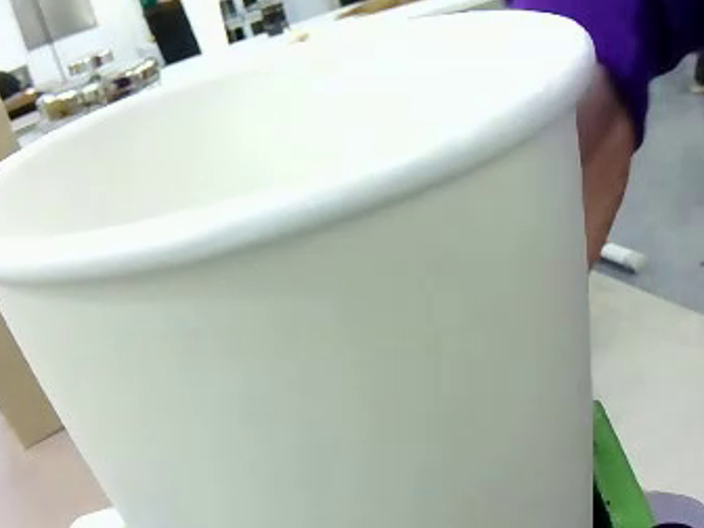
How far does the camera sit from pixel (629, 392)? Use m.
1.61 metres or so.
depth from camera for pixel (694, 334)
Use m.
Looks like 1.72 metres.
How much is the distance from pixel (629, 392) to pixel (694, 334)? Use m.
0.26 metres
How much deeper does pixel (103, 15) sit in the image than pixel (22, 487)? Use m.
The gap is 5.39 metres.
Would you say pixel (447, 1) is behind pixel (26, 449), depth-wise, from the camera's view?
Yep
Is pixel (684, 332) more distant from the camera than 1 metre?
Yep
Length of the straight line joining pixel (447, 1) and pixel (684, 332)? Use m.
They're about 0.97 metres apart.
